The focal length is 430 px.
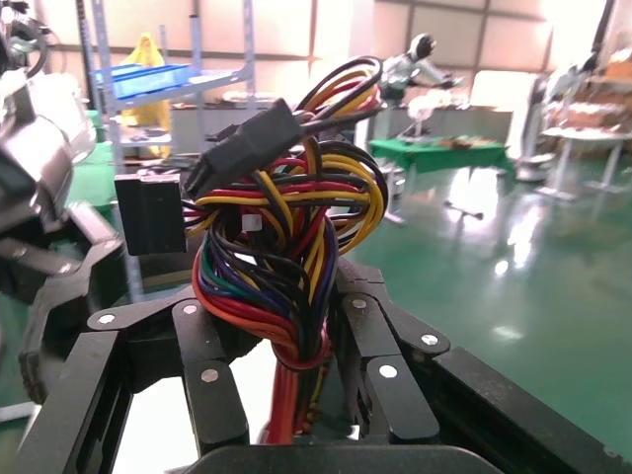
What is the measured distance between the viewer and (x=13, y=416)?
4.778 feet

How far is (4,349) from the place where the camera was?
180.6 cm

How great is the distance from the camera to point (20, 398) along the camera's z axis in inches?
60.65

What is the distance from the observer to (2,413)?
146.9cm

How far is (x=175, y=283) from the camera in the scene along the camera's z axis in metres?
1.77
